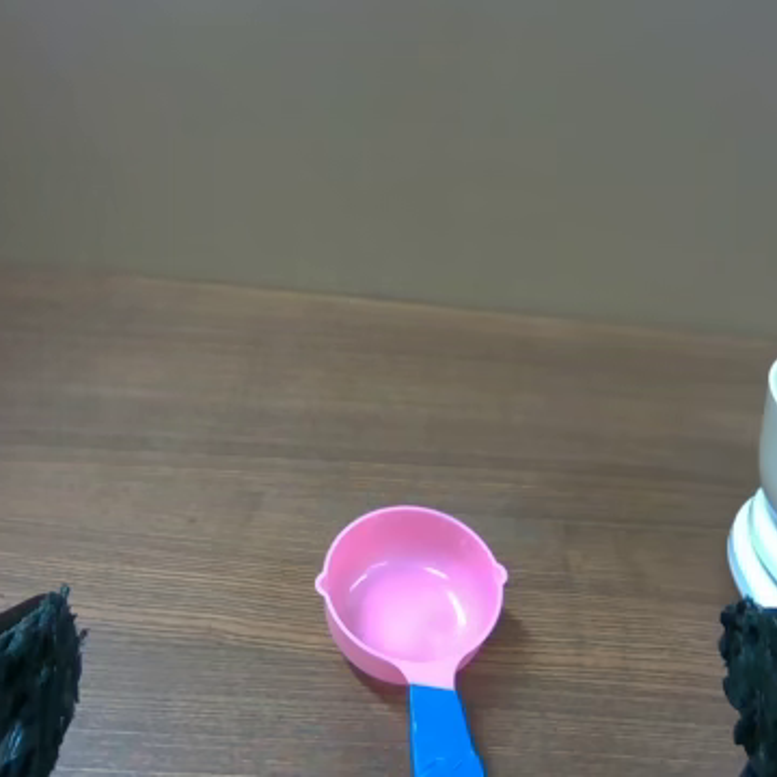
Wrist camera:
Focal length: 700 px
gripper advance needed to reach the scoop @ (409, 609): 16 cm
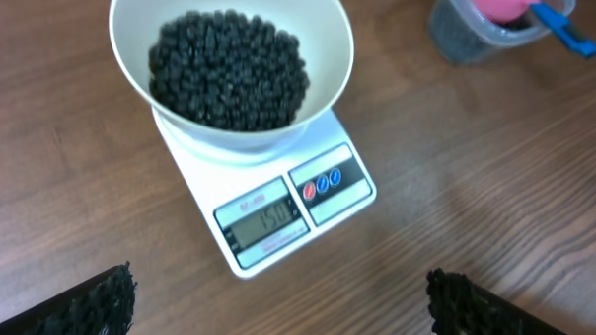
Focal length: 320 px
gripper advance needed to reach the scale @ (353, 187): 19 cm
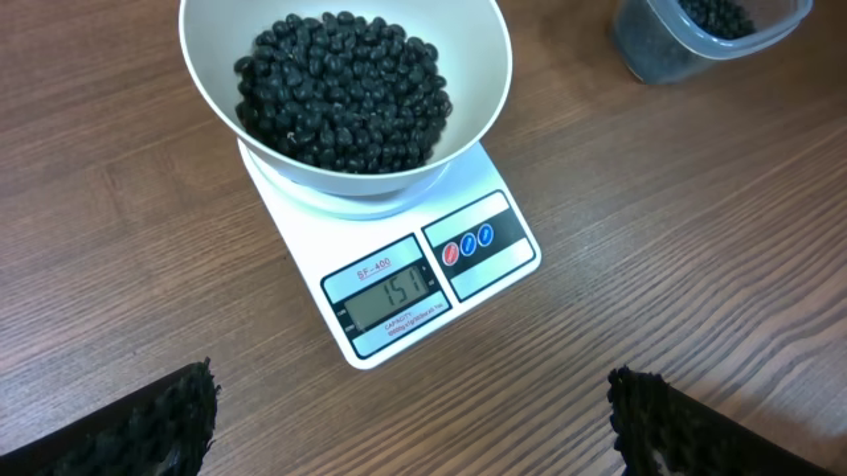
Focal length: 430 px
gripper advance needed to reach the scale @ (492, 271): 18 cm
